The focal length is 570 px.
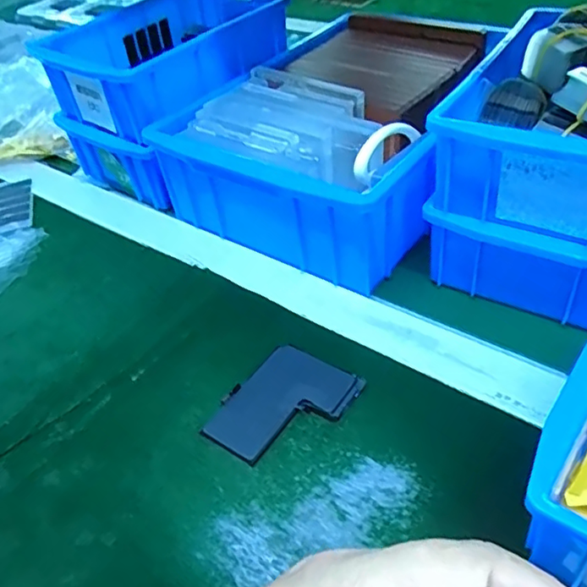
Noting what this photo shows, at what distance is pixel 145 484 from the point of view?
29.3 centimetres

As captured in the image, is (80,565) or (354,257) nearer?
(80,565)

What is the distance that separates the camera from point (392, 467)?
0.29 m

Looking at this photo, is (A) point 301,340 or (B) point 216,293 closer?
(A) point 301,340

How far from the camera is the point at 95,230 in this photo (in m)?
0.48

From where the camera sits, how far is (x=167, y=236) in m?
0.47

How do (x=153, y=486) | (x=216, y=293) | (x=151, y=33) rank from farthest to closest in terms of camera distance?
1. (x=151, y=33)
2. (x=216, y=293)
3. (x=153, y=486)

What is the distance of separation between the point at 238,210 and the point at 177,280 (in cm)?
7.0

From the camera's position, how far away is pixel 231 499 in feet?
0.94

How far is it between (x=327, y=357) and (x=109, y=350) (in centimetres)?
14.3

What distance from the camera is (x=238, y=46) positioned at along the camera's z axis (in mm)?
485

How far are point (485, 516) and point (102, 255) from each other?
33.5 cm

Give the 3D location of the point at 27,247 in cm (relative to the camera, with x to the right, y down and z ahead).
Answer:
(-22.3, -3.9, 47.5)

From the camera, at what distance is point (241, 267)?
0.43 metres

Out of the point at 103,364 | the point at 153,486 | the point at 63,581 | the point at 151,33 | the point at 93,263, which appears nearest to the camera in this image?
the point at 63,581

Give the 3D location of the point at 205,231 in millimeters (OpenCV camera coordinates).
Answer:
(-72, -51, 465)

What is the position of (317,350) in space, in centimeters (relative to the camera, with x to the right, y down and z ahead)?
(1.5, 3.5, 34.8)

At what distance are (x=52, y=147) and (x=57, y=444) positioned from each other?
1.240ft

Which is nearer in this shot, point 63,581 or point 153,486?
point 63,581

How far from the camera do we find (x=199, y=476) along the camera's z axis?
294 mm

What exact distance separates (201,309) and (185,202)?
0.377ft

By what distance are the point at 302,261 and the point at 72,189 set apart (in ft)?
0.88

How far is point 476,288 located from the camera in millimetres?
368
